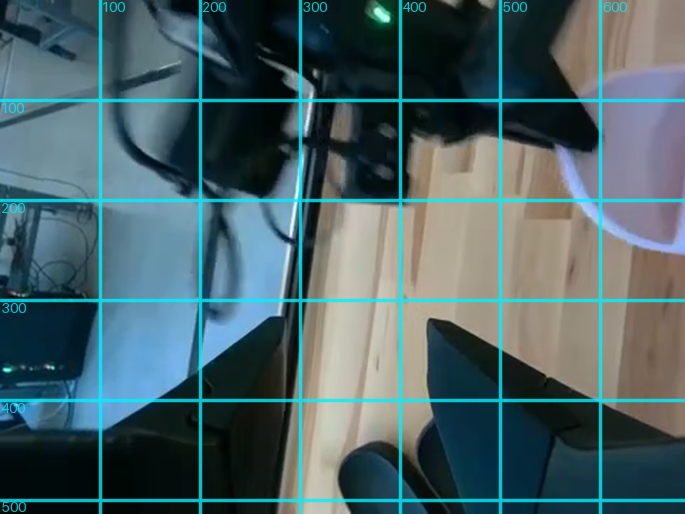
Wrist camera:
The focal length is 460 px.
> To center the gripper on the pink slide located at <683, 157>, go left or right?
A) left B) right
B
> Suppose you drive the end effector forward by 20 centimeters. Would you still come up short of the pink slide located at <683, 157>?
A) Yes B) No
B
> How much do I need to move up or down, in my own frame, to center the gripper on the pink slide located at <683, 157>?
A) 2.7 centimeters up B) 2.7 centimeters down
A
